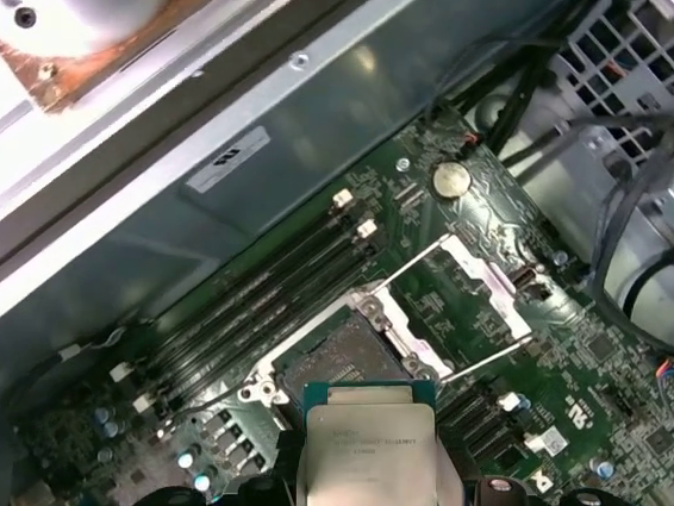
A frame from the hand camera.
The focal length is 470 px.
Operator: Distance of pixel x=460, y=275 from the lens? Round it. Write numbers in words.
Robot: twenty-six centimetres
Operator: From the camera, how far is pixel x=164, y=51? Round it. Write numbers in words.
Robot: twenty-nine centimetres
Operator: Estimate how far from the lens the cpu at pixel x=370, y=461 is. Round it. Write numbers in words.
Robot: fifteen centimetres
